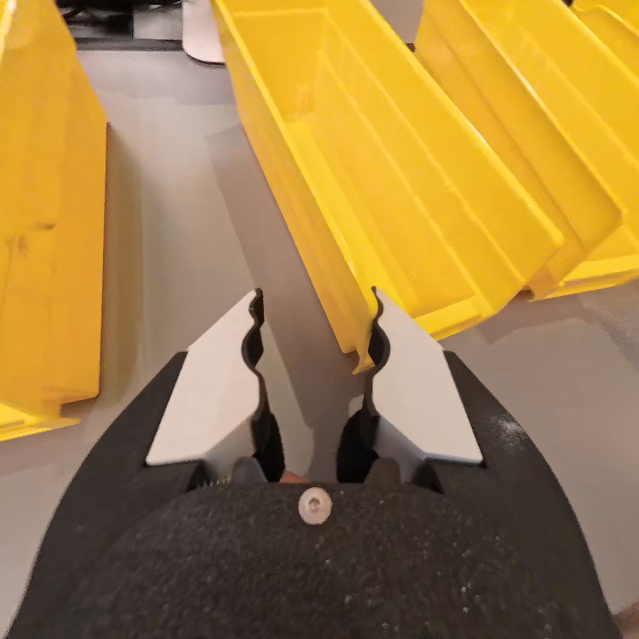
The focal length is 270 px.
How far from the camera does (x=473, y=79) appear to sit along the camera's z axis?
0.214 m

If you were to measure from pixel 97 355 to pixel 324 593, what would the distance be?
19.5 cm

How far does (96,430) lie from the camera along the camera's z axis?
0.163 meters

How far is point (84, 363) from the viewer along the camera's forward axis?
156mm

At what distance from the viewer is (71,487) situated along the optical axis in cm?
5.6

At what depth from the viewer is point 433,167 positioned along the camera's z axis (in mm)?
171

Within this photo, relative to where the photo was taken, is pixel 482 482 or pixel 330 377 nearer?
pixel 482 482

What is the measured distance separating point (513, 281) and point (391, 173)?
0.121m

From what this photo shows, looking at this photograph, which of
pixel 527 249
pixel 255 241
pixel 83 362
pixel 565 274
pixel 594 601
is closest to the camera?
pixel 594 601

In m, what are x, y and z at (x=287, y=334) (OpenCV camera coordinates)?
(-0.024, 0.011, 0.200)

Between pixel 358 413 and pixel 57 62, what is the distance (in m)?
0.311

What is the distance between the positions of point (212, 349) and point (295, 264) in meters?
0.143

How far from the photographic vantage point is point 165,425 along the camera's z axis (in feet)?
0.223

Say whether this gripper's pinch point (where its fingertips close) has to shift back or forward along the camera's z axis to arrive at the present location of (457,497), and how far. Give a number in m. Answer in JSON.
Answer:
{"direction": "back", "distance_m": 0.098}

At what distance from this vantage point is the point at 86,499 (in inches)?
2.12

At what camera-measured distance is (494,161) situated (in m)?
0.139

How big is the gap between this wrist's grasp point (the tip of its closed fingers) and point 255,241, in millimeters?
106

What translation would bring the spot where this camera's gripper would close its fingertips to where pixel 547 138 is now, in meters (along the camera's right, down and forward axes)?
(0.143, -0.099, 0.016)

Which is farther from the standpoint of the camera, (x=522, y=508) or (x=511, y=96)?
(x=511, y=96)

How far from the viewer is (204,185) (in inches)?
9.54

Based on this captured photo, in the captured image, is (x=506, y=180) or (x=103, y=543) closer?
(x=103, y=543)

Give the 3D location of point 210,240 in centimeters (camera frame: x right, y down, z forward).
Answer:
(-9.0, -6.6, 22.2)

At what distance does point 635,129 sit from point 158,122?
40.0 centimetres

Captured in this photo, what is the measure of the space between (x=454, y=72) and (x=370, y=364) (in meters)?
0.267

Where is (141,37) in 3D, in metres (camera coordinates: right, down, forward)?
(-0.206, -0.326, 0.310)

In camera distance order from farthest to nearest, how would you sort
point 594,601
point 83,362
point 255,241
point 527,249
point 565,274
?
point 255,241, point 565,274, point 83,362, point 527,249, point 594,601

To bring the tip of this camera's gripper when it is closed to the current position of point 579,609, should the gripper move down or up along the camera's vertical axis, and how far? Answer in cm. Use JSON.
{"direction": "down", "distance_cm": 5.9}
